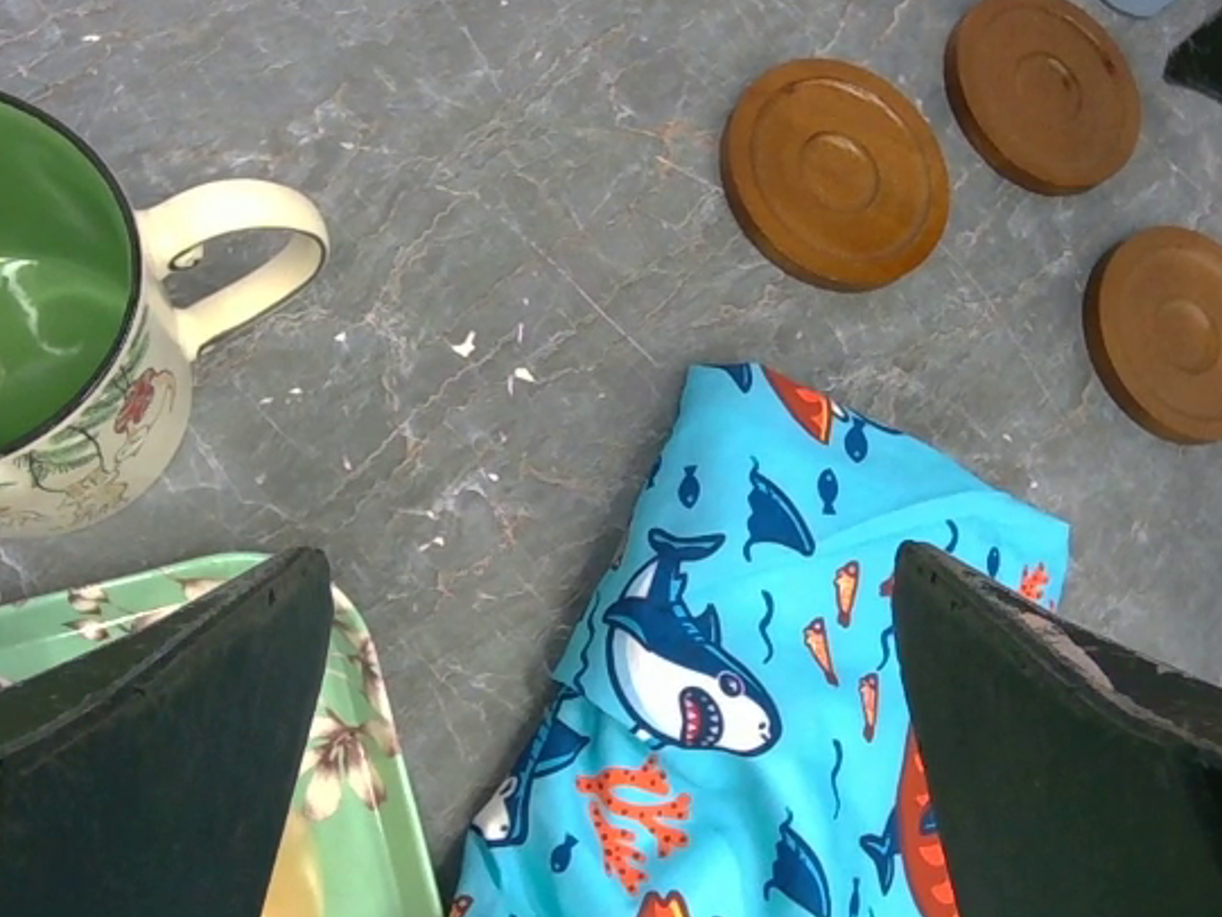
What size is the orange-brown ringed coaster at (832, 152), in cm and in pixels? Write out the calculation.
Real size ≈ 10.8 cm
Edges: (764, 75), (904, 274)
Size in pixels = sqrt((904 - 764)^2 + (274 - 75)^2) = 243 px
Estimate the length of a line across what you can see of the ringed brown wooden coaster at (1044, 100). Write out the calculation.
Real size ≈ 10.8 cm
Edges: (966, 15), (1120, 169)
Size in pixels = sqrt((1120 - 966)^2 + (169 - 15)^2) = 218 px
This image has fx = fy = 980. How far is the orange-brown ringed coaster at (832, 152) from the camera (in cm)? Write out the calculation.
Depth = focal length * real size / size in pixels = 980 * 10.8 / 243 = 43.6 cm
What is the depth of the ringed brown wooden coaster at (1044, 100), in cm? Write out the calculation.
Depth = focal length * real size / size in pixels = 980 * 10.8 / 218 = 48.6 cm
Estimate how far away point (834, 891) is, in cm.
32.3
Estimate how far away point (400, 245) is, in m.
0.377
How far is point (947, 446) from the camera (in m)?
0.430
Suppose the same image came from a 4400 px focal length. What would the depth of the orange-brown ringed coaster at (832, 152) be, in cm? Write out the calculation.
Depth = focal length * real size / size in pixels = 4400 * 10.8 / 243 = 195.6 cm
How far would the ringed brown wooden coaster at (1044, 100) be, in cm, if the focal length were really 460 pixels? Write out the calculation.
Depth = focal length * real size / size in pixels = 460 * 10.8 / 218 = 22.8 cm
